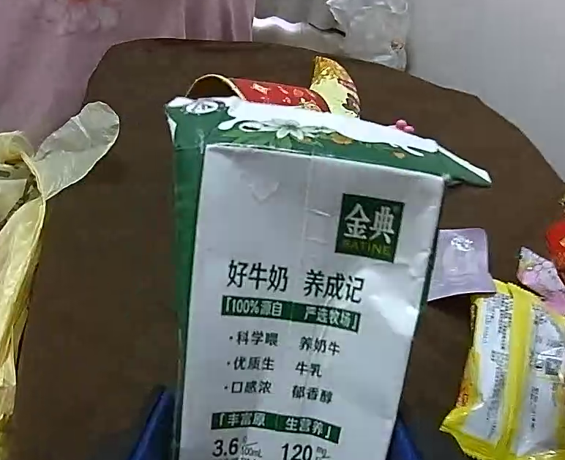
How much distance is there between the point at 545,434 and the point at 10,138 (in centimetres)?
37.6

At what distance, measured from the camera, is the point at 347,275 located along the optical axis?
0.094m

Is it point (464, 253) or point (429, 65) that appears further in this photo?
point (429, 65)

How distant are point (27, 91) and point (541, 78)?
1.069 m

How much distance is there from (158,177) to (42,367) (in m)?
0.142

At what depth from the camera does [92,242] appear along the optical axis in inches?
8.94

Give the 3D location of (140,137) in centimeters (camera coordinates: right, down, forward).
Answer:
(-9.8, -6.7, 30.1)

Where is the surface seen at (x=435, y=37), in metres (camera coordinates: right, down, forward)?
(0.591, -0.761, 1.571)

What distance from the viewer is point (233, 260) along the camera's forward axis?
96 millimetres

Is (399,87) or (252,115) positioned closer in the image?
(252,115)

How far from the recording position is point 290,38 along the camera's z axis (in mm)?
2008

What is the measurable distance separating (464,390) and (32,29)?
555 millimetres

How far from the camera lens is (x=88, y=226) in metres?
0.233

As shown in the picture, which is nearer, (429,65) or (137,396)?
(137,396)

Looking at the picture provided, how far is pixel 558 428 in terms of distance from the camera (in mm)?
185

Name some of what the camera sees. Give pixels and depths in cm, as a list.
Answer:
- yellow wrapper (512,375): 21.0 cm
- brown round table (100,375): 17.6 cm
- green-and-white milk carton (304,332): 9.4 cm

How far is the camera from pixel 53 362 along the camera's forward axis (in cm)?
17.4

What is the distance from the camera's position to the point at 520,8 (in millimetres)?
1013
